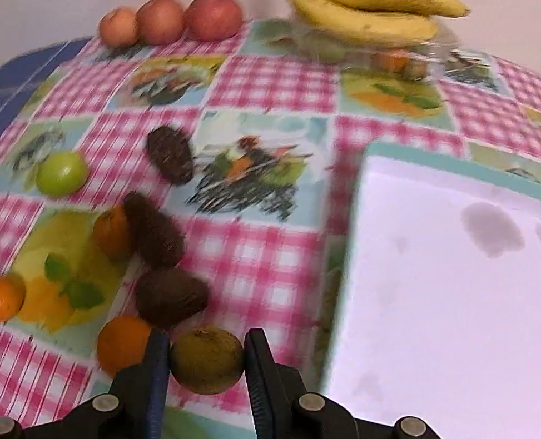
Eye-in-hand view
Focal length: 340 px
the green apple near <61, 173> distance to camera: 9.4 inches
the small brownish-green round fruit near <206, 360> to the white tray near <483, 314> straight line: 7.1 inches
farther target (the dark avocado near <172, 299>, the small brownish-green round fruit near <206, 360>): the dark avocado
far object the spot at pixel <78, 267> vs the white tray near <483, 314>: the spot at pixel <78, 267>
